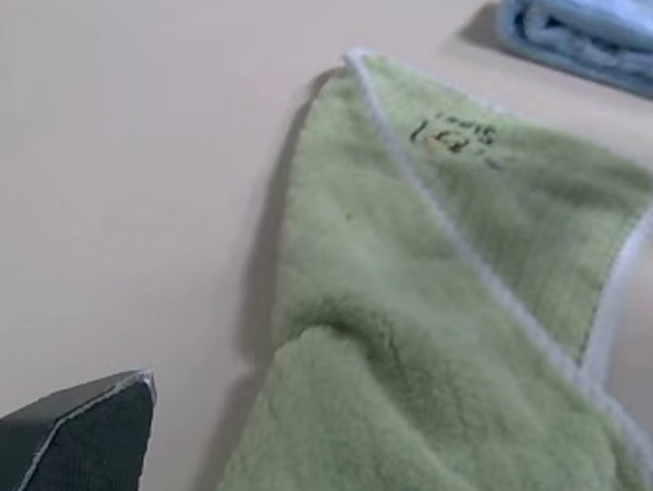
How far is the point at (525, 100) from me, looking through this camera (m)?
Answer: Looks like 0.505 meters.
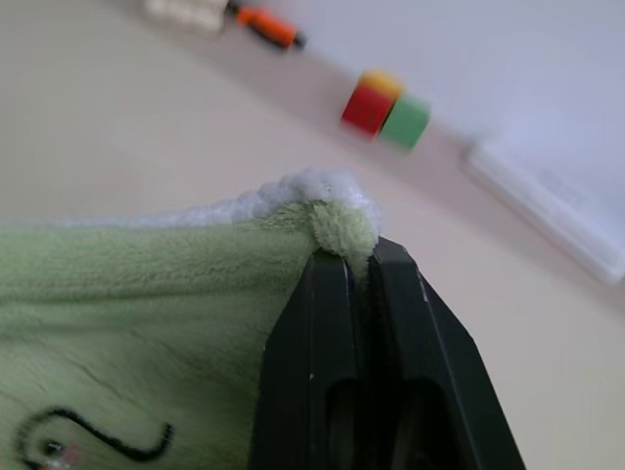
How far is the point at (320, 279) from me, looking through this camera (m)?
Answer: Looks like 0.074 meters.
